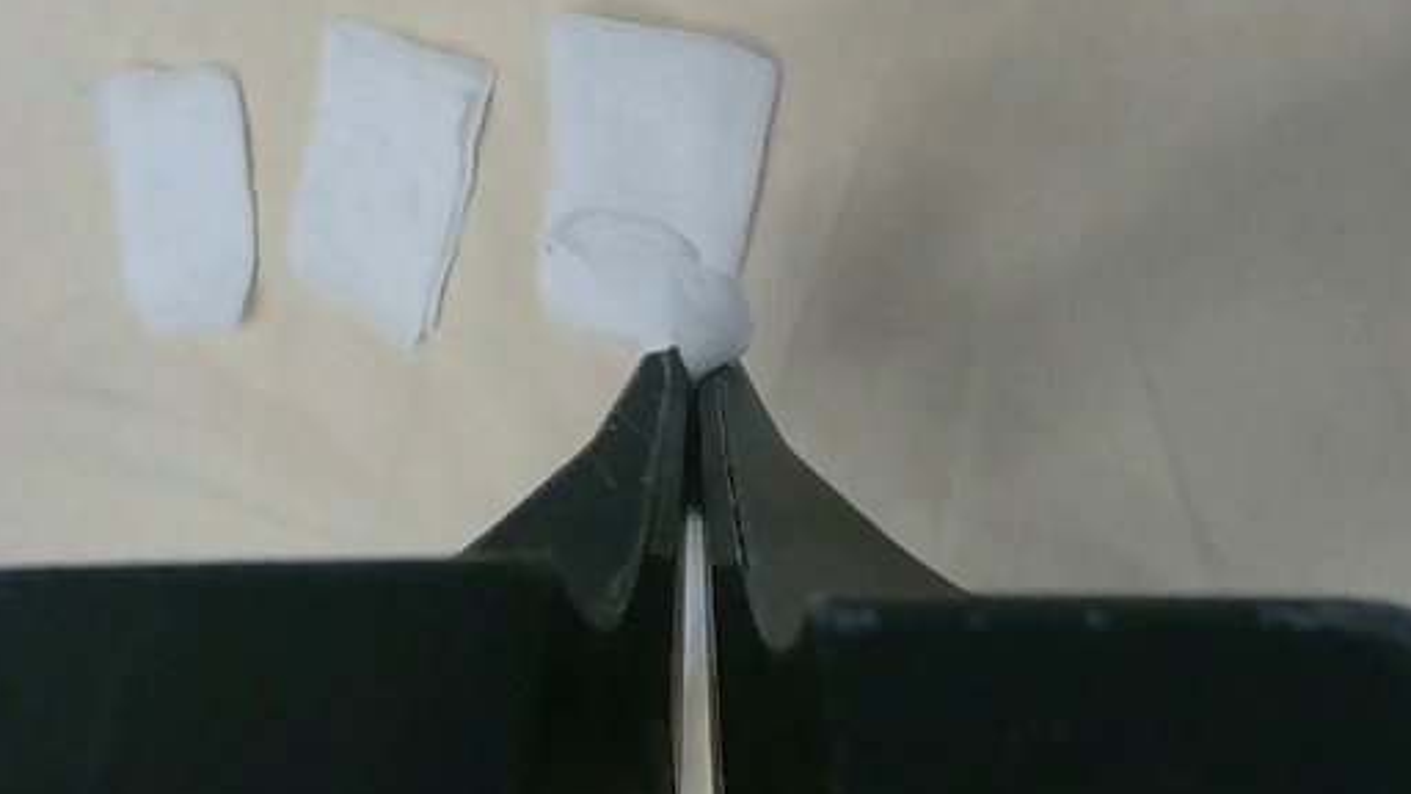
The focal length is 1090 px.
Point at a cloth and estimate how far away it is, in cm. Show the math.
Location: (657, 108)
Opposite edges: (633, 342), (665, 32)
Apparent span = √((665 - 633)² + (342 - 32)²) = 312 px
Actual span ≈ 6.4 cm
Distance from the camera = focal length · actual span / apparent span = 1090 · 6.4 / 312 = 22.4 cm
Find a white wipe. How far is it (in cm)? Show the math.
Location: (172, 130)
Opposite edges: (158, 69), (196, 331)
Apparent span = √((196 - 158)² + (331 - 69)²) = 265 px
Actual span ≈ 7.1 cm
Distance from the camera = focal length · actual span / apparent span = 1090 · 7.1 / 265 = 29.2 cm
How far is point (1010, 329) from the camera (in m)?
0.19
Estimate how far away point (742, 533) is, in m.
0.09
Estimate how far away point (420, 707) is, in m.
0.03
